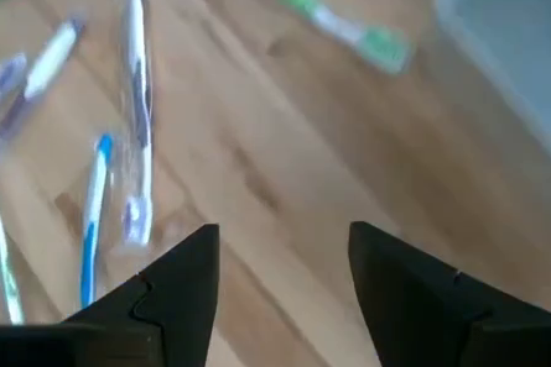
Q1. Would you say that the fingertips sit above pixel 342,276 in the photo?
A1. yes

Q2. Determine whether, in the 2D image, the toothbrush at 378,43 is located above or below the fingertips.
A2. above

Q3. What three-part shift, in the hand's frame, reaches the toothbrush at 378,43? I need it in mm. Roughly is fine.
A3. right 66, up 41, forward 161

